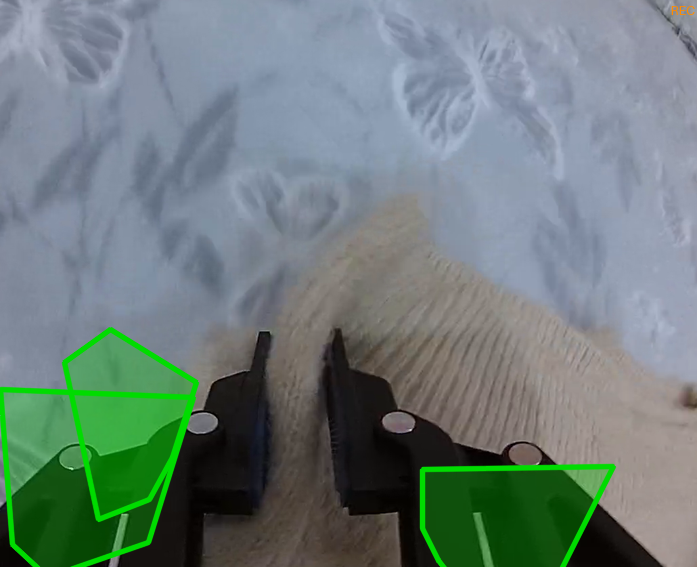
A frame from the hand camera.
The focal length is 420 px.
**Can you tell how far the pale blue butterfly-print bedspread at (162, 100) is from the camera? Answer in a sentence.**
The distance from the camera to the pale blue butterfly-print bedspread at (162, 100) comes out to 14.5 centimeters.

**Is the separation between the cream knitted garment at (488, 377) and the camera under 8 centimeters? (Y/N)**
N.

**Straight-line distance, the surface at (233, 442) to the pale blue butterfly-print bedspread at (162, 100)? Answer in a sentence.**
The actual distance between the surface at (233, 442) and the pale blue butterfly-print bedspread at (162, 100) is close to 13.6 centimeters.

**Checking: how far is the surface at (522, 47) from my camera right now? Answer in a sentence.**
From the lens, the surface at (522, 47) is about 27.1 centimeters away.

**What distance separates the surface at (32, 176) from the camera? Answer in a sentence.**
Seen from the camera, the surface at (32, 176) lies at a depth of 11.7 centimeters.

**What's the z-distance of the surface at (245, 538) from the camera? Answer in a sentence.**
The surface at (245, 538) has a depth from the camera of 10.2 centimeters.

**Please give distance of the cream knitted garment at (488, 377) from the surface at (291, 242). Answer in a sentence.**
A straight line from the cream knitted garment at (488, 377) to the surface at (291, 242) would be 9.6 centimeters long.

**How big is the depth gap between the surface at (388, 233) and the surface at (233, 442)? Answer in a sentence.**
The depth gap between the surface at (233, 442) and the farther surface at (388, 233) is 8.9 centimeters.

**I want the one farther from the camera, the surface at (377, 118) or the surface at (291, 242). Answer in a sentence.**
Between the surface at (377, 118) and the surface at (291, 242), the greater distance from the camera belongs to the surface at (377, 118).

